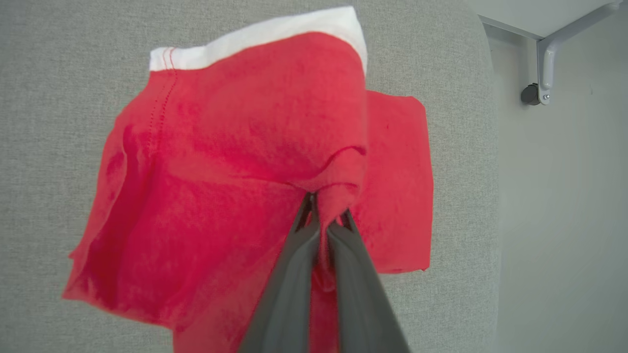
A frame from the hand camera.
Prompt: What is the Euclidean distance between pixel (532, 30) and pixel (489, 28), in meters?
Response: 0.117 meters

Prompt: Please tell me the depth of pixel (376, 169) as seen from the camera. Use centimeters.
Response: 22.0 centimeters

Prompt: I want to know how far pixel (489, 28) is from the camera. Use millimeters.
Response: 749 millimeters

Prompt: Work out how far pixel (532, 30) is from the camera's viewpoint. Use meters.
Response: 0.706 meters

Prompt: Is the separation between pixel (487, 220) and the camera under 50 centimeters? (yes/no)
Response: Yes

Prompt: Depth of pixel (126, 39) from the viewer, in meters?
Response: 0.205 meters

